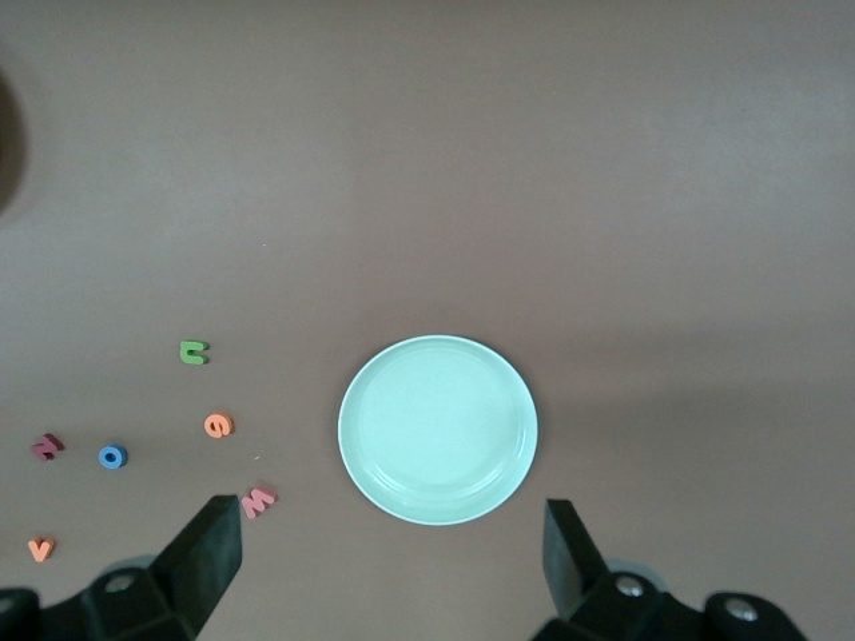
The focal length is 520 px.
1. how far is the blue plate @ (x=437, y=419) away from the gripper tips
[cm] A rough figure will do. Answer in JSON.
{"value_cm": 37}
